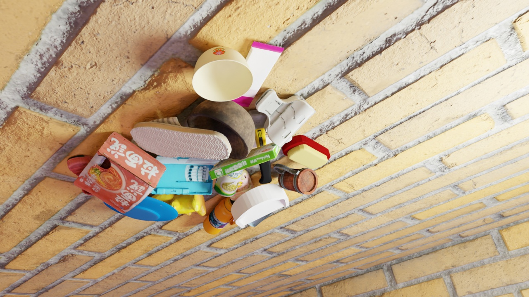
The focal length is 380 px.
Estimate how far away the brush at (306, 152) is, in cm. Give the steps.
Edges: (286, 143), (325, 164)
Real span parallel to the image plane ≈ 13.0 cm
Apparent span = √((325 - 286)² + (164 - 143)²) = 44 px
Distance = focal length · real span / apparent span = 380 · 13.0 / 44 = 112.3 cm
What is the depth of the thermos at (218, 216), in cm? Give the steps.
Edges: (233, 201), (207, 232)
Real span parallel to the image plane ≈ 15.0 cm
Apparent span = √((233 - 207)² + (232 - 201)²) = 40 px
Distance = focal length · real span / apparent span = 380 · 15.0 / 40 = 142.5 cm
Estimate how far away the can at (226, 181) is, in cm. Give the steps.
Edges: (213, 186), (242, 175)
Real span parallel to the image plane ≈ 8.8 cm
Apparent span = √((242 - 213)² + (186 - 175)²) = 31 px
Distance = focal length · real span / apparent span = 380 · 8.8 / 31 = 107.9 cm
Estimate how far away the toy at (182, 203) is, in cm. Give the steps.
Edges: (152, 197), (204, 198)
Real span parallel to the image plane ≈ 16.7 cm
Apparent span = √((204 - 152)² + (198 - 197)²) = 52 px
Distance = focal length · real span / apparent span = 380 · 16.7 / 52 = 122.0 cm
